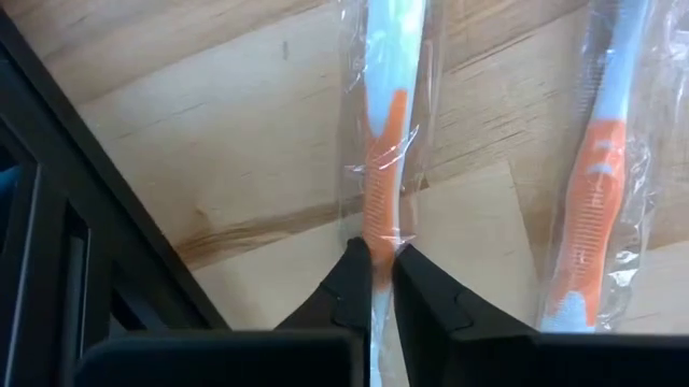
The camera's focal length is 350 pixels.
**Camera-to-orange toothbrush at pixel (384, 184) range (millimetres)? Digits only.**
84

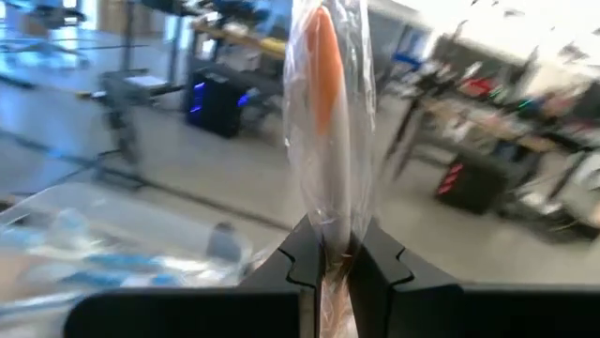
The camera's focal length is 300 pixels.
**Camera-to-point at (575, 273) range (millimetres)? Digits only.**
2599

